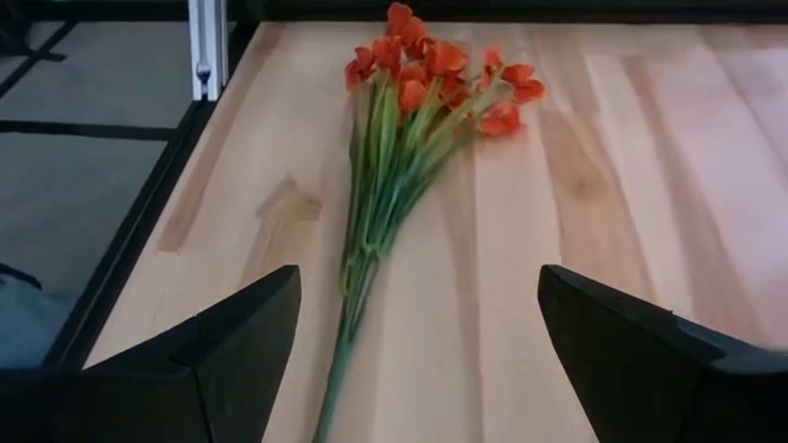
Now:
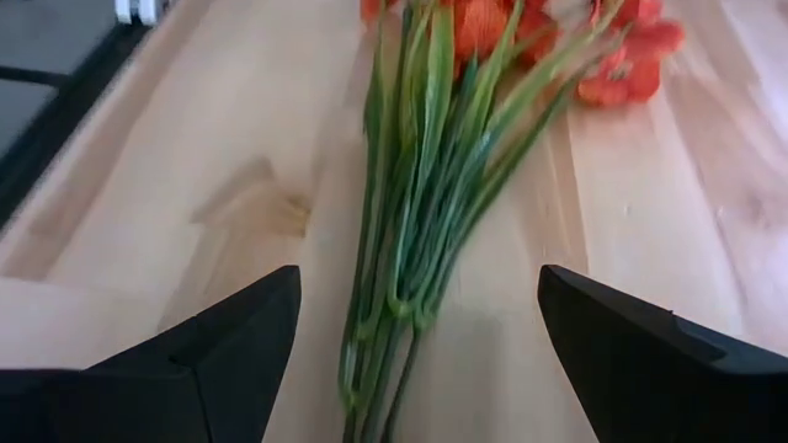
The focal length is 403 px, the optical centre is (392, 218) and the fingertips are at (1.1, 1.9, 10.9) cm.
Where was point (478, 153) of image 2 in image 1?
[413, 167]
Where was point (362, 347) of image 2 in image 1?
[350, 268]
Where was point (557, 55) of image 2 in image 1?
[463, 107]
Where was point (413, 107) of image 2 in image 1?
[375, 145]
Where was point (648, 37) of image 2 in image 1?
[526, 89]
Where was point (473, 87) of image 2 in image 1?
[410, 131]
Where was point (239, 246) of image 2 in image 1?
[282, 228]
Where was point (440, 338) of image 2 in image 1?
[391, 279]
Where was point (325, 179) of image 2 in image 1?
[329, 186]
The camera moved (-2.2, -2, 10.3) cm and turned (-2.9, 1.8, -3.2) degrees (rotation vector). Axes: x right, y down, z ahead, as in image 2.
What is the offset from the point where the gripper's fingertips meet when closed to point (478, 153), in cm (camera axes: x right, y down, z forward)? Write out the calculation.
Match in image 1: (413, 167)
Lens distortion: small
With the camera's turn undone = (413, 167) rotated by (2.9, -1.8, 3.2) degrees = (404, 147)
Shift in x = 404 - 478 = -74 px
Pixels from centre = 404 - 392 = 12 px
Depth = (focal length * move right - pixels from centre * move ahead) / shift = (403 * (-2.2) - 12 * 10.3) / (-74) = (-886.6 - 123.6) / (-74) = -1010.2 / (-74) = 13.7 cm
Right of the camera = (x - centre x) * depth / focal length = (478 - 392) * 13.7 / 403 = 2.9 cm
Down from the camera = (y - centre y) * depth / focal length = (153 - 218) * 13.7 / 403 = -2.2 cm
Offset = (right, down, depth) - fingertips = (2.9, -2.2, 13.7) - (1.1, 1.9, 10.9) = (1.8, -4.1, 2.8) cm
Would closing now pinch that exact spot? no
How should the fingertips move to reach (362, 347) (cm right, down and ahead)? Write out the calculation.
Match in image 1: (350, 268)
Lens distortion: small
With the camera's turn undone = (350, 268) rotated by (2.9, -1.8, 3.2) degrees = (335, 245)
Shift in y = 245 - 347 = -102 px
Pixels from centre = 245 - 218 = 27 px
Depth = (focal length * move down - pixels from centre * move ahead) / shift = (403 * (-2) - 27 * 10.3) / (-102) = (-806 - 278.1) / (-102) = -1084.1 / (-102) = 10.6 cm
Right of the camera = (x - centre x) * depth / focal length = (362 - 392) * 10.6 / 403 = -0.8 cm
Down from the camera = (y - centre y) * depth / focal length = (347 - 218) * 10.6 / 403 = 3.4 cm
Offset = (right, down, depth) - fingertips = (-0.8, 3.4, 10.6) - (1.1, 1.9, 10.9) = (-1.9, 1.5, -0.3) cm
Would closing now pinch that exact spot? maybe
